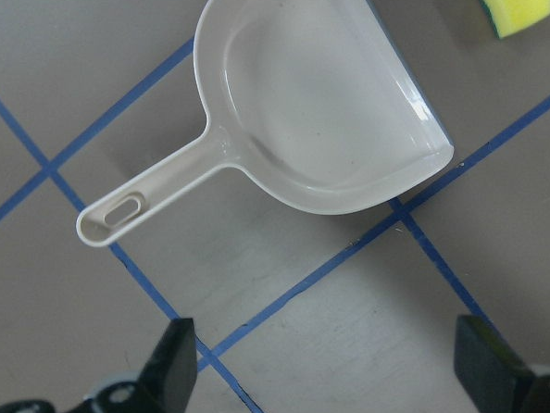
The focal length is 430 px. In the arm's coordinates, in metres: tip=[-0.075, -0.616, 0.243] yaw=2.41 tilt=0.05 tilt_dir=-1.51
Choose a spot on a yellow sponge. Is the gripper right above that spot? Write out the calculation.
Yellow sponge: pixel (513, 12)
Where the gripper would land: (320, 208)
Gap right in the picture ≈ 0.157 m
Gap up in the picture ≈ 0.164 m
Picture right, in the arm's axes = (cos(yaw), sin(yaw)) = (cos(2.41), sin(2.41)) = (-0.744, 0.668)
Picture up, in the arm's axes = (-sin(yaw), cos(yaw)) = (-0.668, -0.744)
Move = gap right × picture right + gap up × picture up = 0.157 × (-0.744, 0.668) + 0.164 × (-0.668, -0.744) = (-0.226, -0.017) m
Goal = tip + move = (-0.075, -0.616) + (-0.226, -0.017) = (-0.301, -0.633) m
Length of the move = √((-0.226)² + (-0.017)²) = 0.227 m
Lined up (within 0.02 m)? 0.227 ≥ 0.02, so no
